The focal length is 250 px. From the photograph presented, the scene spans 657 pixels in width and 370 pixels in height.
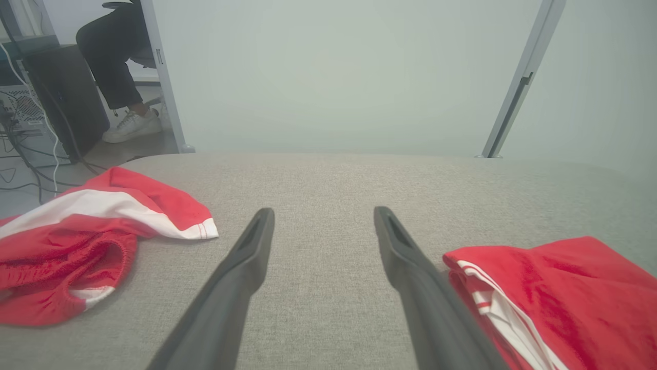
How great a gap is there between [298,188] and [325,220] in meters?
0.078

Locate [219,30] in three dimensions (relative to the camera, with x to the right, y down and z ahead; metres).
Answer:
(-0.265, -0.408, 0.600)

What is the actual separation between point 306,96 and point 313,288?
1.942 feet

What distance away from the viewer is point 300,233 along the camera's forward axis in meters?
0.283

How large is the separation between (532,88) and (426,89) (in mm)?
331

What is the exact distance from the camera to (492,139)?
0.814m

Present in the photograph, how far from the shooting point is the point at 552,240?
11.62 inches

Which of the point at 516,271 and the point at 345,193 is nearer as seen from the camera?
the point at 516,271

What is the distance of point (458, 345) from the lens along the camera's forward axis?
0.055 meters

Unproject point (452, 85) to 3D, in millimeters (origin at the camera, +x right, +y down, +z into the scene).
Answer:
(351, -320, 705)

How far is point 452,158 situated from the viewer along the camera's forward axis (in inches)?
19.53

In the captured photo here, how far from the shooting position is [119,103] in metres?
1.314

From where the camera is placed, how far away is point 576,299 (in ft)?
0.649

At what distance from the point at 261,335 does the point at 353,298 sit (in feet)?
0.270

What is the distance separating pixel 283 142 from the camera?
769mm

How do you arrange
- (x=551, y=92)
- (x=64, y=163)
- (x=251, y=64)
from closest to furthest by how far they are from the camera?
(x=251, y=64), (x=551, y=92), (x=64, y=163)

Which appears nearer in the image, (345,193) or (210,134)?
(345,193)

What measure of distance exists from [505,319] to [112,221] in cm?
36.5

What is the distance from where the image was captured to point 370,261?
25.5 cm

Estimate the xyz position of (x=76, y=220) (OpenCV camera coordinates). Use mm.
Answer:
(-236, 21, 226)

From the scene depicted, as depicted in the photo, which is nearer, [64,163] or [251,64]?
[251,64]

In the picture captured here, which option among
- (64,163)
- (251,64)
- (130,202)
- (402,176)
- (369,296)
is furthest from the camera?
(64,163)

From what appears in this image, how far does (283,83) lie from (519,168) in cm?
58.1
